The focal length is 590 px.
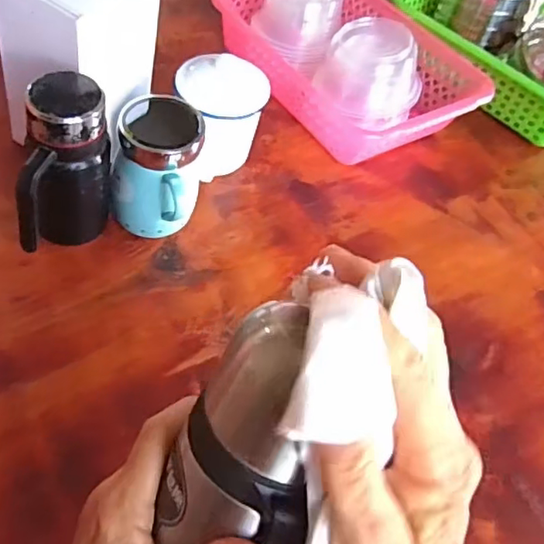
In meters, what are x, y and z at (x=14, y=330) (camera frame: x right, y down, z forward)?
(-0.225, 0.051, 0.489)

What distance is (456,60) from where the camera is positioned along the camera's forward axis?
28.38 inches

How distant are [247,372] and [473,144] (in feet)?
1.96

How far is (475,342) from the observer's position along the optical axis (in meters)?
0.59

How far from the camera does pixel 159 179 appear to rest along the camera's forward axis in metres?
0.49

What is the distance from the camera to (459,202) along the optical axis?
2.246ft

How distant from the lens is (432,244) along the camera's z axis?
2.112 ft

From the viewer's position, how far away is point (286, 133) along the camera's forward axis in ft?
2.27

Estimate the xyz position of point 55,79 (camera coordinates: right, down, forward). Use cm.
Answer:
(-18.1, -16.1, 45.2)

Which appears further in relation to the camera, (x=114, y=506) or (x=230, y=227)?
(x=230, y=227)

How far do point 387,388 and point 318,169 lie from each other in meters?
0.49

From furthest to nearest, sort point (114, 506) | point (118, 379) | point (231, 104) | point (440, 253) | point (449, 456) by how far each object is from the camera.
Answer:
1. point (440, 253)
2. point (231, 104)
3. point (118, 379)
4. point (114, 506)
5. point (449, 456)

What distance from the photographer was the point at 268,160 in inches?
26.06

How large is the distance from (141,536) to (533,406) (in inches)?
15.92

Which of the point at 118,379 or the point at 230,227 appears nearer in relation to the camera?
the point at 118,379

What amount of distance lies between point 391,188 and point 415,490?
48.4 cm

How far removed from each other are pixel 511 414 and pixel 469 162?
0.30 metres

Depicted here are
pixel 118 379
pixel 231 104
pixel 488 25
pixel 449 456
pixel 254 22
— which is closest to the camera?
pixel 449 456

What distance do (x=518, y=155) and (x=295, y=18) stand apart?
12.35 inches

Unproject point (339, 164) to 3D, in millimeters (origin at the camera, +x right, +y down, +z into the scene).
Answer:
(73, -126, 686)

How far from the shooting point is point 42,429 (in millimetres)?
444

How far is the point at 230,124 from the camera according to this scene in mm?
579
